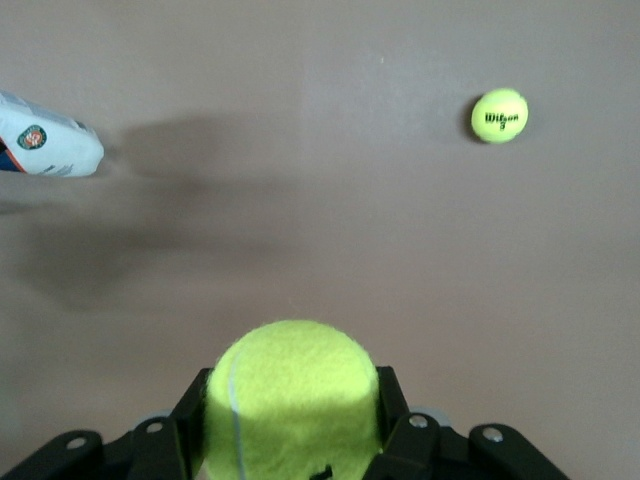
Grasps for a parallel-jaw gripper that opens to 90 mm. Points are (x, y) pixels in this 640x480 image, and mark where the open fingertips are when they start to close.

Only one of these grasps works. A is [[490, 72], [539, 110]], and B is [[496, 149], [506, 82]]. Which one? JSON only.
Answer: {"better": "B", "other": "slips"}

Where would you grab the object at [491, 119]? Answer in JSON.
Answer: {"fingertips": [[495, 149], [496, 82]]}

